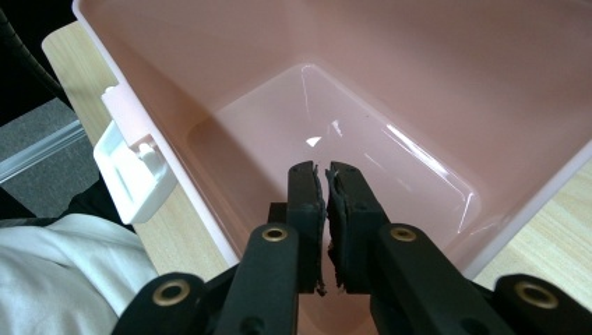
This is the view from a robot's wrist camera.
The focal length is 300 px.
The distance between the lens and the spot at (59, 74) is 332 mm.
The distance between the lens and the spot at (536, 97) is 142 mm.
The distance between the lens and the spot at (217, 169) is 242 mm.
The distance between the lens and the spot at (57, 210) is 938 mm.
